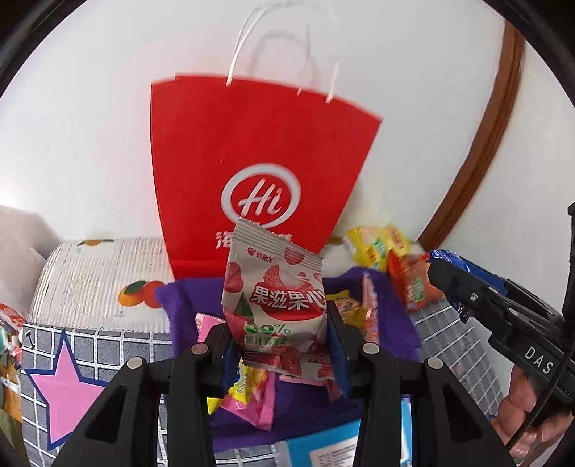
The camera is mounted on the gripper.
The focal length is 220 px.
Which of the point at 232,120 and the point at 360,228 is at the front, depth-wise? Answer: the point at 232,120
How far from the camera would you say the point at 282,327 is? Answer: around 8.6 centimeters
How much extra distance from the camera does the point at 287,218 have compared with the point at 269,162? Answer: around 5.7 centimeters
Is the point at 149,295 nearer to the point the photo was taken from than the point at 258,422? Answer yes or no. Answer: no
What is the true 3D distance from the point at 258,422 to the point at 269,162? Answer: around 27.4 centimeters
